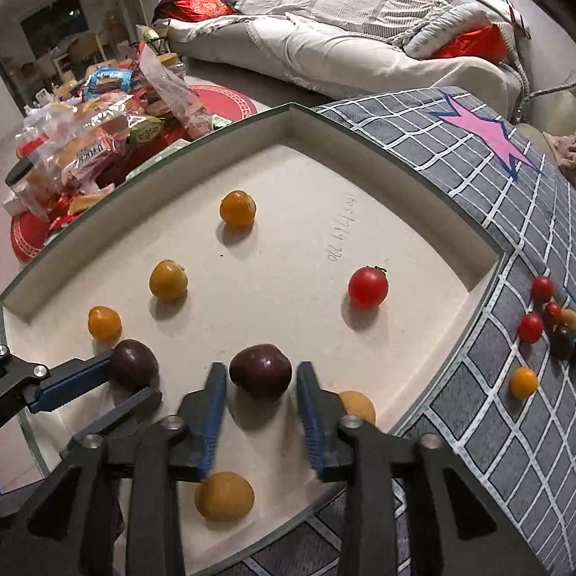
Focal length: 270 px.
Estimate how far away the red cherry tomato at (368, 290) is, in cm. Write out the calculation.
Actual size ≈ 2.1 cm
Edge pixels: (368, 266), (368, 307)
Apparent size = 307 − 266 = 41 px
Depth = focal length × actual size / apparent size = 270 × 2.1 / 41 = 13.8 cm
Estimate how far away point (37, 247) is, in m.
0.456
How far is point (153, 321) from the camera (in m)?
0.151
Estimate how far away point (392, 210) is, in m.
0.174
